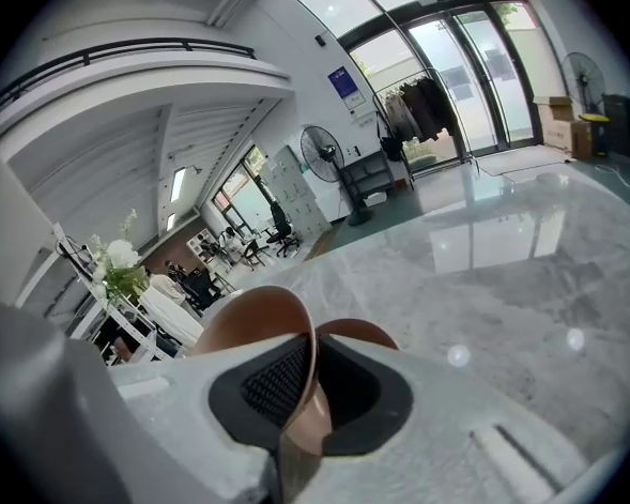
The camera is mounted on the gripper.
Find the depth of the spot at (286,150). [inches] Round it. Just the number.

102

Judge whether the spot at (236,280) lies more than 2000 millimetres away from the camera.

yes

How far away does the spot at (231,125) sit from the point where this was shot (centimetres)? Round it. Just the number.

261

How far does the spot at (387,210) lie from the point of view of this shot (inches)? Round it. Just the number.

85

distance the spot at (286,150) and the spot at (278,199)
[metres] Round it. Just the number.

1.04

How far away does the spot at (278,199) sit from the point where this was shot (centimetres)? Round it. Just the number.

335

